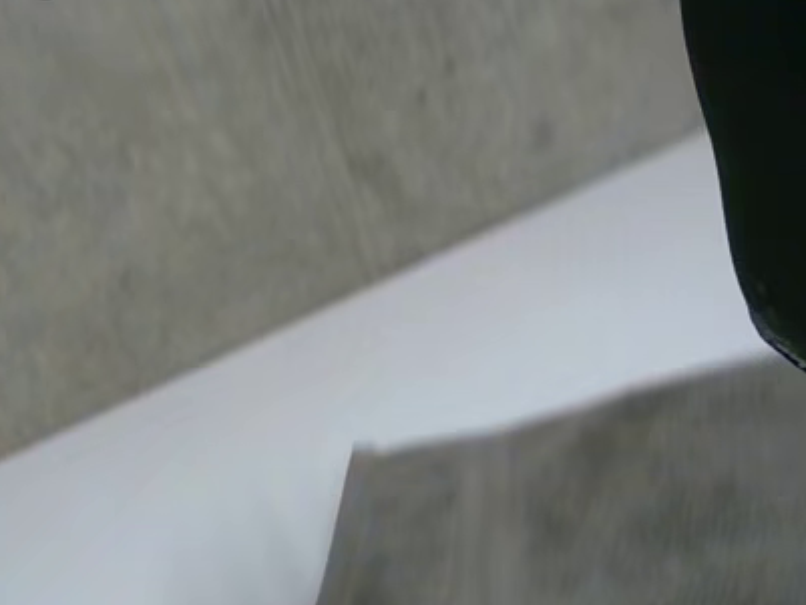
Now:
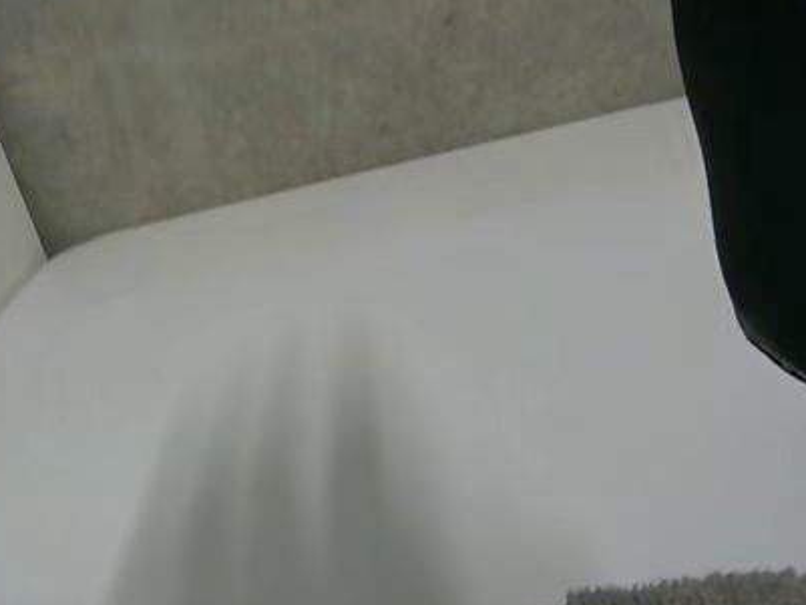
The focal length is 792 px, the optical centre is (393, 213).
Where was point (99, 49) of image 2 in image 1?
out of view
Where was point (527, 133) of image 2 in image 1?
[217, 359]
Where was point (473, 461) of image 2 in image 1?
out of view
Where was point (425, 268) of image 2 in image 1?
[111, 558]
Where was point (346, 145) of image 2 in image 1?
[49, 408]
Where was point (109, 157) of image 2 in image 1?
out of view
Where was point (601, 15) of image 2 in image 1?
[261, 248]
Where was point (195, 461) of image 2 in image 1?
out of view
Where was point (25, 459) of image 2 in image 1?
out of view
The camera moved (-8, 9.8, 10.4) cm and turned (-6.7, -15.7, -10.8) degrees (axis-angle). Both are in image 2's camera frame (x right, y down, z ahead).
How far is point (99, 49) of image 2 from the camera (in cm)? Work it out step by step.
Same point in image 1: out of view, so can't triangulate
Depth ≈ 59.5 cm
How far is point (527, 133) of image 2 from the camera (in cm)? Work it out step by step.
Same point in image 1: (217, 359)
Lens distortion: small
With the camera's turn undone = (217, 359) rotated by (6.7, 15.7, 10.8) degrees = (422, 248)
Shift in y = 248 − 133 = 115 px
Pixels from centre = 248 − 213 = 35 px
Depth = (focal length × move down − pixels from centre × move ahead) ÷ shift = (792 × 9.8 − 35 × 10.4) ÷ 115 = (7761.6 − 364) ÷ 115 = 7397.6 ÷ 115 = 64.3 cm
